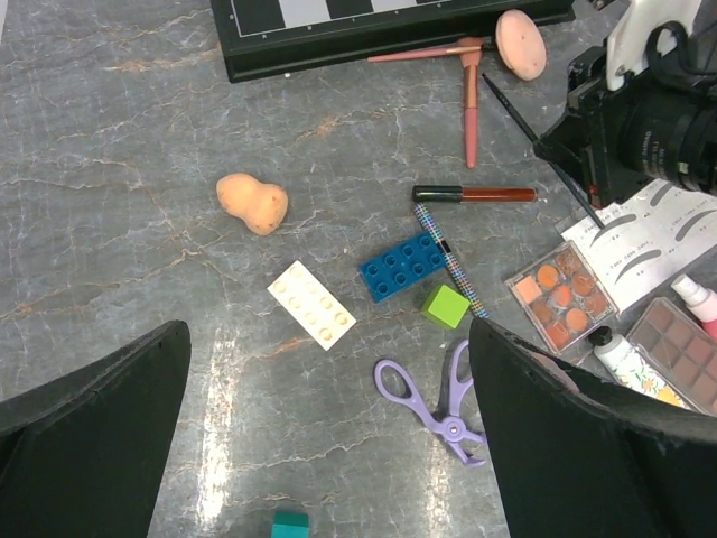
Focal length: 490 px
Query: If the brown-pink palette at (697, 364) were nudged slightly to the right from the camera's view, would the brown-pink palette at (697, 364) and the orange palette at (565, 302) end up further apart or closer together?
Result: further apart
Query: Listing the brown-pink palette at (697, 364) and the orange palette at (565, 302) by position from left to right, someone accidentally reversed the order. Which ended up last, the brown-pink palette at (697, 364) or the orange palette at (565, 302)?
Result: the orange palette
